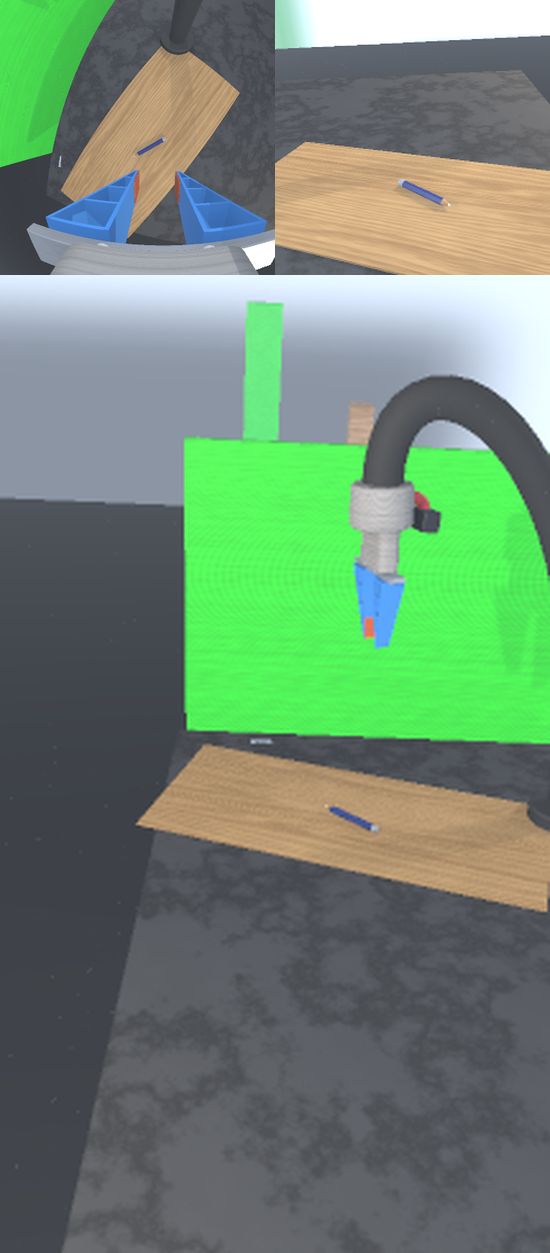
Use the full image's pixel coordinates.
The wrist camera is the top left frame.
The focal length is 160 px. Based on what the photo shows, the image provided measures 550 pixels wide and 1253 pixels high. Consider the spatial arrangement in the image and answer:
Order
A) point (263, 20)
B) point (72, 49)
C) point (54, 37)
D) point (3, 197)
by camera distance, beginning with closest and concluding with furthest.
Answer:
point (263, 20) → point (54, 37) → point (72, 49) → point (3, 197)

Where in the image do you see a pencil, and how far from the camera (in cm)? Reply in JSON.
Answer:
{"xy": [151, 146], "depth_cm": 38.4}

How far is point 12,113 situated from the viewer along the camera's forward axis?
47.1 cm

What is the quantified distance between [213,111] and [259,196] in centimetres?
31.3

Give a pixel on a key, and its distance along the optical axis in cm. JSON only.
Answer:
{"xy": [59, 167], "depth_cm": 42.4}

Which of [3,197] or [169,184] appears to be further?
[3,197]

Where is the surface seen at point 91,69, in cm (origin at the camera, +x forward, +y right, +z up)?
(40.0, -12.7, 18.3)

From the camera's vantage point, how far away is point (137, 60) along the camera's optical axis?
1.266ft

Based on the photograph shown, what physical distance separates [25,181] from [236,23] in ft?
5.485

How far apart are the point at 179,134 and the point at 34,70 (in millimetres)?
576

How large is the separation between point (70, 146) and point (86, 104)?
0.123 metres

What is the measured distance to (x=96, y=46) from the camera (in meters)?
0.395

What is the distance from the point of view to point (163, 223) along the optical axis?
16.03 inches

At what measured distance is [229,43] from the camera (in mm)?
354

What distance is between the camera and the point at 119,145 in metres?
0.401

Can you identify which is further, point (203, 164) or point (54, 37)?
point (54, 37)

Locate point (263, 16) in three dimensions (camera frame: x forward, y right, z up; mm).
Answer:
(326, 425, 442)

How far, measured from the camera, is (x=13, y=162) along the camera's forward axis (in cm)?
53.6

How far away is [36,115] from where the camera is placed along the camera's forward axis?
0.617m
